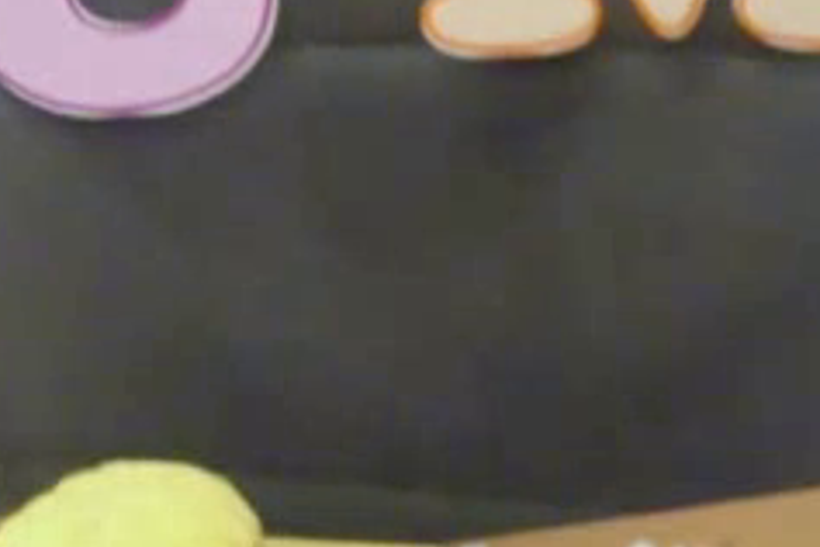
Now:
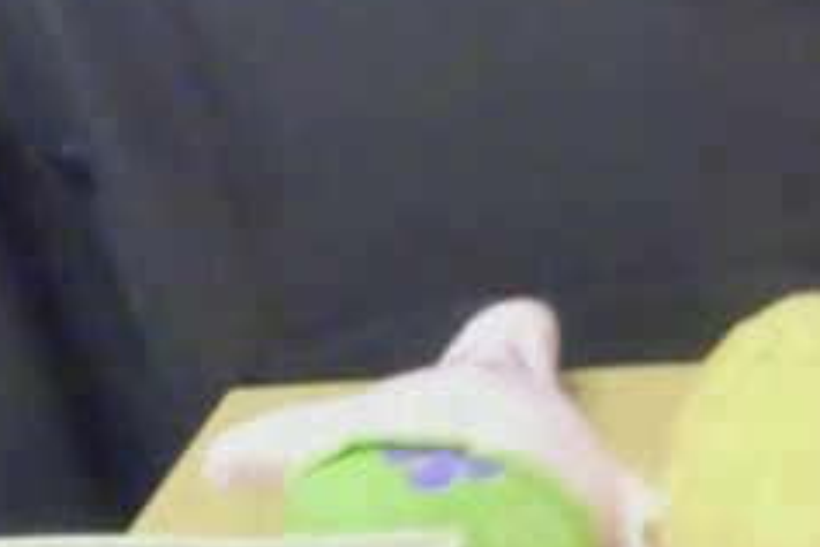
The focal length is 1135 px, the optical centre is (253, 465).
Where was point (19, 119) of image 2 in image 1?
out of view
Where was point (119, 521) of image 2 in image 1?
out of view
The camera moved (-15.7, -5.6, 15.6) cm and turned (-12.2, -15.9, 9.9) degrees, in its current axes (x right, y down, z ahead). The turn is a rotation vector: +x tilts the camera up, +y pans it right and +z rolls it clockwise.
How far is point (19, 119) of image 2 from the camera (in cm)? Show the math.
Match in image 1: out of view, so can't triangulate
Depth ≈ 81.5 cm
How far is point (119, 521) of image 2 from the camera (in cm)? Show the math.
Match in image 1: out of view, so can't triangulate
Depth ≈ 95.0 cm
